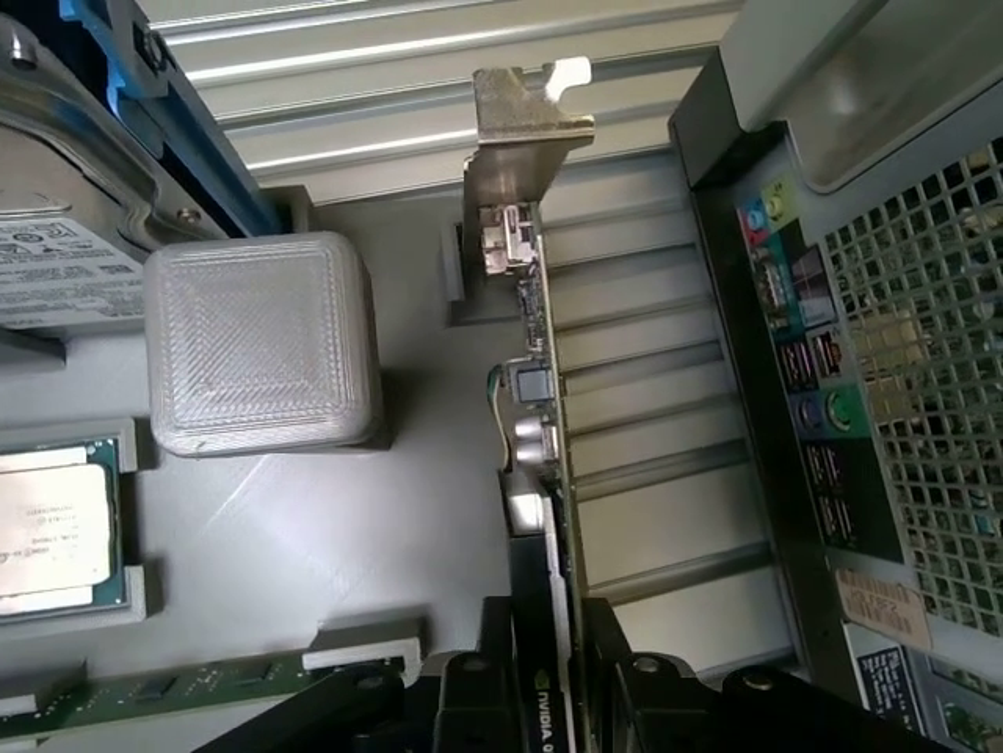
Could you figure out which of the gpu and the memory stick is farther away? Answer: memory stick
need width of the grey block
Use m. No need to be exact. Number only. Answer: 0.03
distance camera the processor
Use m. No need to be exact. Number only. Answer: 0.19
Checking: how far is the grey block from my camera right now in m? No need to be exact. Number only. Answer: 0.08
